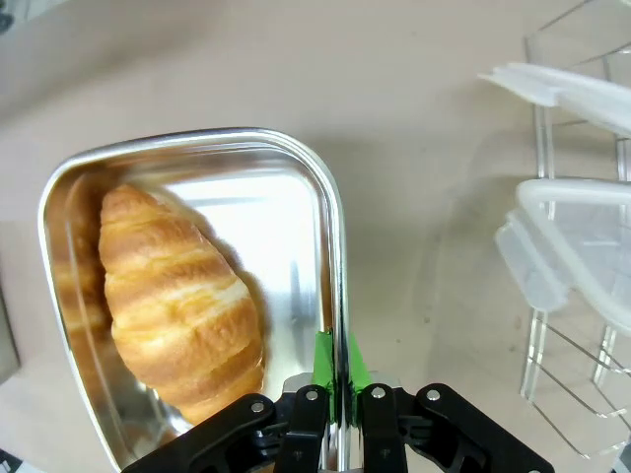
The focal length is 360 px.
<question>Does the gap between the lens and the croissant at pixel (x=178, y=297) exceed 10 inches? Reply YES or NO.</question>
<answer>NO.</answer>
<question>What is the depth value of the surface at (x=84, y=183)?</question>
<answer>The distance from the camera to the surface at (x=84, y=183) comes out to 5 inches.</answer>
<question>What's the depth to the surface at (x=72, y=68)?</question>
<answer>Seen from the camera, the surface at (x=72, y=68) lies at a depth of 9 inches.</answer>
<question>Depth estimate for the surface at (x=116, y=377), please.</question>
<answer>The surface at (x=116, y=377) has a depth from the camera of 6 inches.</answer>
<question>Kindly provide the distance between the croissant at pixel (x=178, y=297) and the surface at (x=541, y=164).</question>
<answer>The real-world distance between the croissant at pixel (x=178, y=297) and the surface at (x=541, y=164) is approximately 10 inches.</answer>
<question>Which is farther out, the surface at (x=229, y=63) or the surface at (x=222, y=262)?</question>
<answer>Measured from the camera, the farther of the surface at (x=229, y=63) and the surface at (x=222, y=262) is the surface at (x=229, y=63).</answer>
